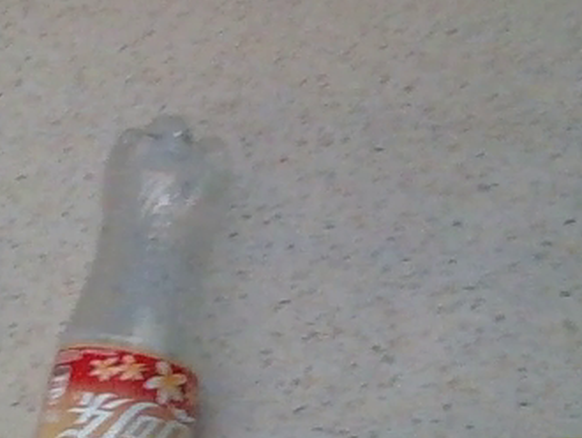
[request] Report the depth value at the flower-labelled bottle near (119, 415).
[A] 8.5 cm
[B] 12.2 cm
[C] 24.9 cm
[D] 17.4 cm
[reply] [C] 24.9 cm
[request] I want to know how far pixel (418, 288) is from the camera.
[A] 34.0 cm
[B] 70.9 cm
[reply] [A] 34.0 cm
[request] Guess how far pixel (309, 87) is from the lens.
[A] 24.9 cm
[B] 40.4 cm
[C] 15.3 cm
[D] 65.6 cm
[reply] [B] 40.4 cm
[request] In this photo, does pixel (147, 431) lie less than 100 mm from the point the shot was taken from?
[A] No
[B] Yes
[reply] [A] No
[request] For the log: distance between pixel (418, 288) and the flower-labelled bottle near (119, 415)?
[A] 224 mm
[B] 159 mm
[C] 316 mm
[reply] [B] 159 mm
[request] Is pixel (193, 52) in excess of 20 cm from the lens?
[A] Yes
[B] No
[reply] [A] Yes
